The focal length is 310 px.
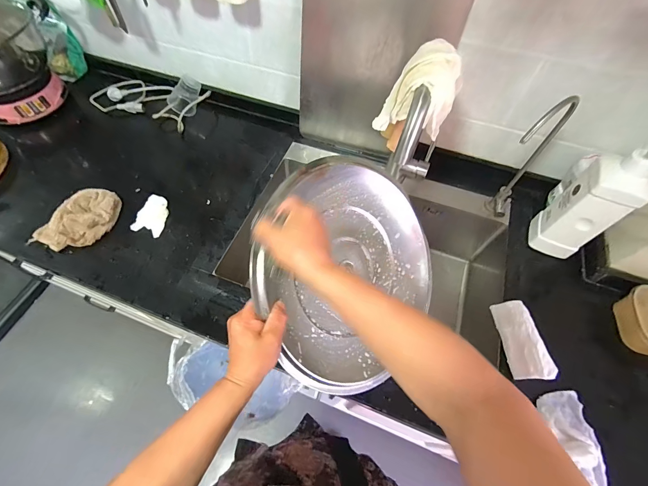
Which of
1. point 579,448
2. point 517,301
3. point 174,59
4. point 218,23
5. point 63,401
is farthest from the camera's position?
point 63,401

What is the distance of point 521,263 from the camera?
0.652 metres

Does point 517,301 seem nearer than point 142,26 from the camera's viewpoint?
Yes

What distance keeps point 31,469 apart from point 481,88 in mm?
1909

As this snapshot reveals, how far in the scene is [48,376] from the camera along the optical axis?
120.9 centimetres

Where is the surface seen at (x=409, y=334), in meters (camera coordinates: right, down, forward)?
(0.078, 0.083, 0.291)

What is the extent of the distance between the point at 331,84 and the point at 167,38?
17.56 inches

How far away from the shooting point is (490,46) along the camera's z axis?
0.570m

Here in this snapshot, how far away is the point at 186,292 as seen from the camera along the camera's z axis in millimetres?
595

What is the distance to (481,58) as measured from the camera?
58.8 cm

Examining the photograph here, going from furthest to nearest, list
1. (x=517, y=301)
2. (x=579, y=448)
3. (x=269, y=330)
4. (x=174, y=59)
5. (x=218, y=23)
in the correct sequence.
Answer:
(x=174, y=59) → (x=218, y=23) → (x=517, y=301) → (x=579, y=448) → (x=269, y=330)

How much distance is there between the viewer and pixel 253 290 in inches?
14.53

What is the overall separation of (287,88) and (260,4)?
0.591ft

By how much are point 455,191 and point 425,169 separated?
12.2 cm

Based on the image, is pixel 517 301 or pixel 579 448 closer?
pixel 579 448

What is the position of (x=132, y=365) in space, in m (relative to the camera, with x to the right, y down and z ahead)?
(-0.784, 0.503, 1.273)

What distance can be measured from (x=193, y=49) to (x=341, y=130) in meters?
0.418

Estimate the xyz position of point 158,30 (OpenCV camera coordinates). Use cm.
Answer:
(-41.1, -52.7, 75.6)

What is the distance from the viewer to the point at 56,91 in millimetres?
793

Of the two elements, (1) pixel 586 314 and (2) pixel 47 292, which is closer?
(1) pixel 586 314

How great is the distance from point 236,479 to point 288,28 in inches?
30.61

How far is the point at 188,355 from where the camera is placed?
59.1 cm

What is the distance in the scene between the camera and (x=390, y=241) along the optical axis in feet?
1.800
